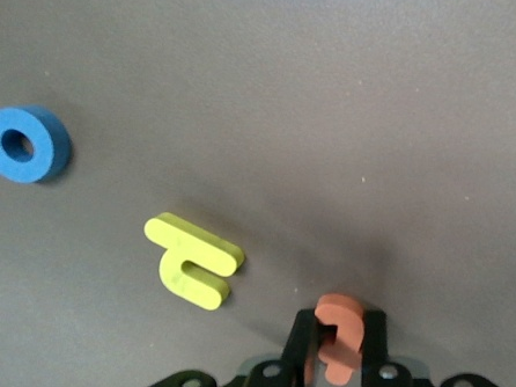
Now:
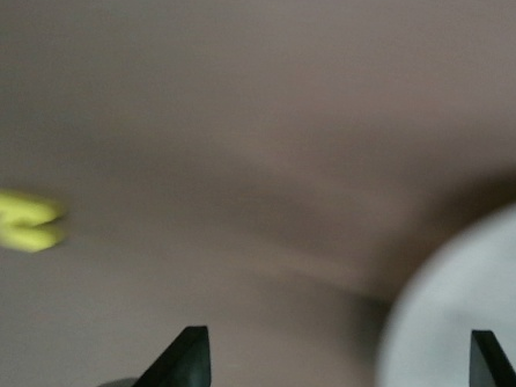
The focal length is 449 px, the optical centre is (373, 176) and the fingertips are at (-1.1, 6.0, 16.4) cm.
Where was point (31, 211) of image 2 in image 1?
[209, 256]
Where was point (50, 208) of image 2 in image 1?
[231, 257]
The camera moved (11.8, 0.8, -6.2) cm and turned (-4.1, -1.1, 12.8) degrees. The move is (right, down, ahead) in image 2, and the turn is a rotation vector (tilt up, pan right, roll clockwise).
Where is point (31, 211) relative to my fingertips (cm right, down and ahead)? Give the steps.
Match in image 1: (209, 256)
Lens distortion: small
Without the rotation = (209, 256) rotated by (4.1, 1.1, -12.8) degrees = (238, 256)
Shift in x = 238 - 31 = 207 px
Pixels from centre = 238 - 373 = -135 px
Depth = (focal length * move right - pixels from centre * move ahead) / shift = (449 * 11.8 - (-135) * (-6.2)) / 207 = (5298.2 - 837) / 207 = 4461.2 / 207 = 21.6 cm
Right of the camera: about -16.7 cm
Down from the camera: about 1.7 cm
From the fingertips = (right, down, depth) - fingertips = (-16.7, 1.7, 21.6) - (-1.1, 6.0, 16.4) = (-15.6, -4.3, 5.2) cm
If I closed now, would that point be between the fingertips? no
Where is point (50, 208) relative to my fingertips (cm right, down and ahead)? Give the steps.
Match in image 1: (231, 257)
Lens distortion: small
Without the rotation = (231, 257) rotated by (4.1, 1.1, -12.8) degrees = (260, 252)
Shift in x = 260 - 50 = 210 px
Pixels from centre = 260 - 373 = -113 px
Depth = (focal length * move right - pixels from centre * move ahead) / shift = (449 * 11.8 - (-113) * (-6.2)) / 210 = (5298.2 - 700.6) / 210 = 4597.6 / 210 = 21.9 cm
Right of the camera: about -16.0 cm
Down from the camera: about 1.6 cm
From the fingertips = (right, down, depth) - fingertips = (-16.0, 1.6, 21.9) - (-1.1, 6.0, 16.4) = (-14.9, -4.4, 5.5) cm
If I closed now, would that point be between the fingertips? no
